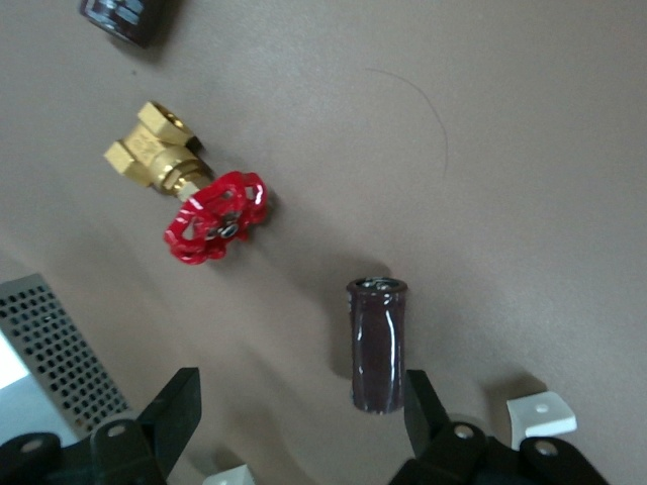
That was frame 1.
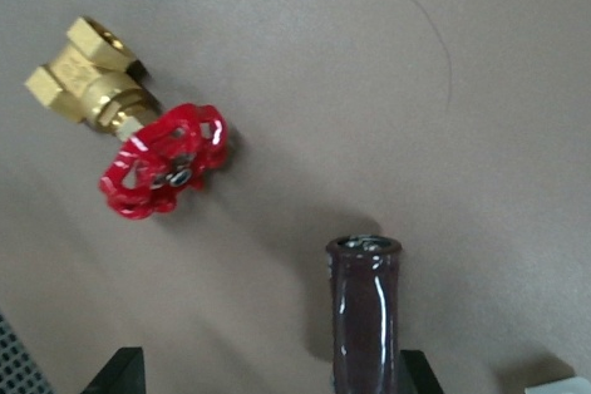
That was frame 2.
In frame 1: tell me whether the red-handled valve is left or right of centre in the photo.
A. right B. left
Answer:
B
